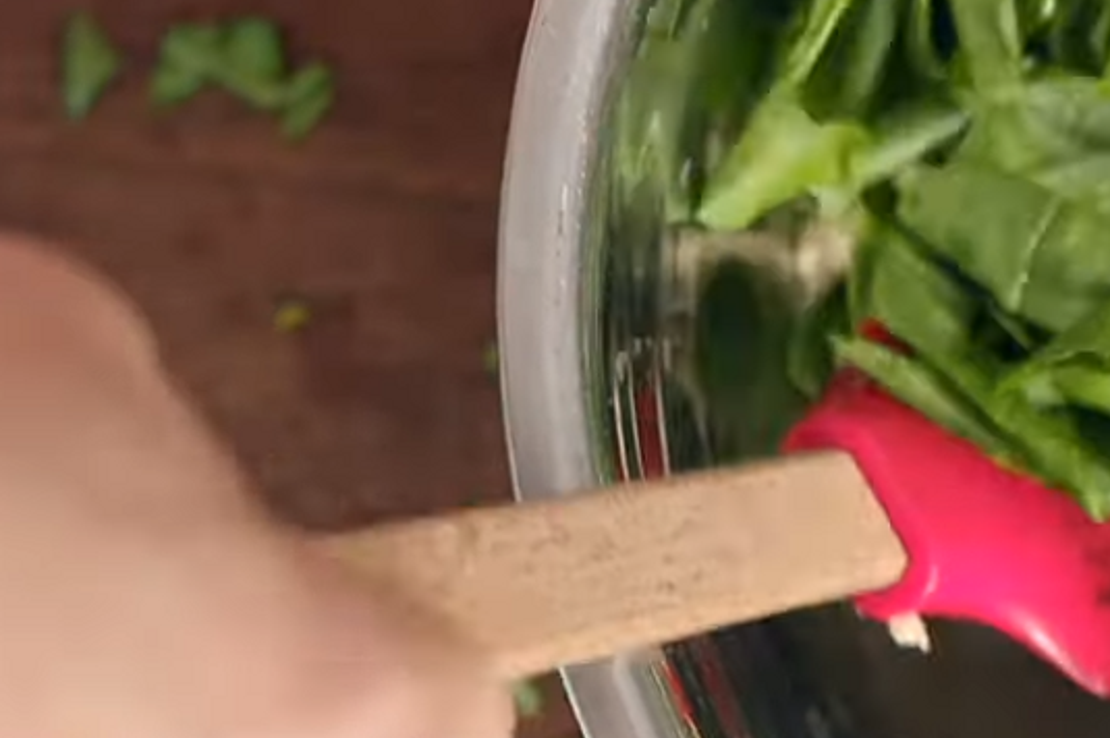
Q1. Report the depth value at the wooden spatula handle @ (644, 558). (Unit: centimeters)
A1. 43.2 centimeters

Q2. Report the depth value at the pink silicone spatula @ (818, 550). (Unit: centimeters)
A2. 46.2 centimeters

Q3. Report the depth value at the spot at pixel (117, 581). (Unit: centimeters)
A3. 36.5 centimeters

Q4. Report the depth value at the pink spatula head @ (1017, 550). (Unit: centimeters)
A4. 50.8 centimeters

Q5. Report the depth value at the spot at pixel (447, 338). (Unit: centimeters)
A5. 56.5 centimeters

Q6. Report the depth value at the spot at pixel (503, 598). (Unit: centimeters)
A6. 41.5 centimeters

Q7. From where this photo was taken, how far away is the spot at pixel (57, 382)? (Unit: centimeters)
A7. 37.2 centimeters

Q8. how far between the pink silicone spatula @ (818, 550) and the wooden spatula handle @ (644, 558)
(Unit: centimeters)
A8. 3.6 centimeters

